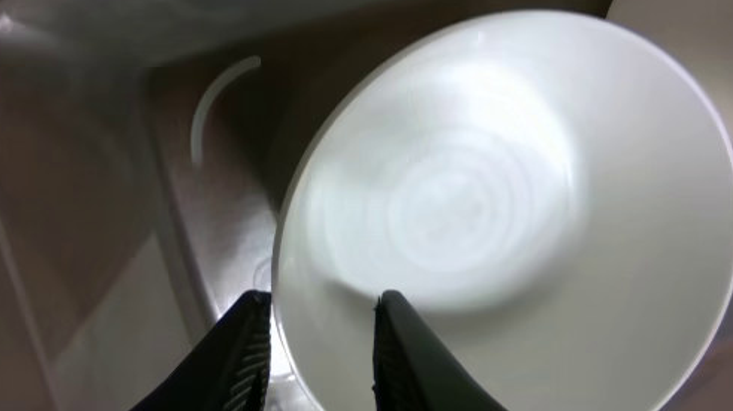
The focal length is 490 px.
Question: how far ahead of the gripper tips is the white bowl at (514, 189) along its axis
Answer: Around 4.3cm.

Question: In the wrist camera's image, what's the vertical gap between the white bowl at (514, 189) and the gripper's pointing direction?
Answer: 0.3cm up.

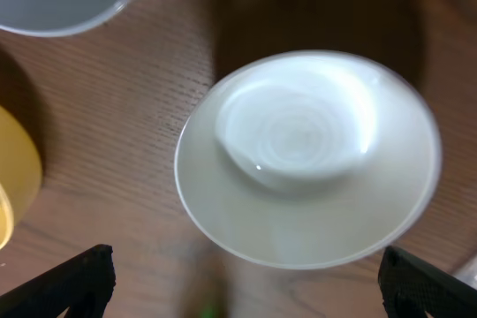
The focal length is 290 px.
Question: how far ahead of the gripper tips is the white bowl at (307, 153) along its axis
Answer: Around 9.0cm.

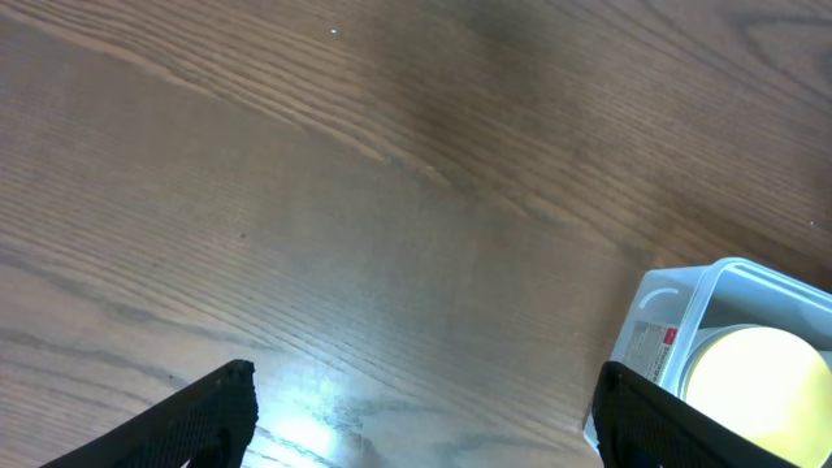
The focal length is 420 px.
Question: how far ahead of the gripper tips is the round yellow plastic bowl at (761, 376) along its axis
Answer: Around 16.5cm.

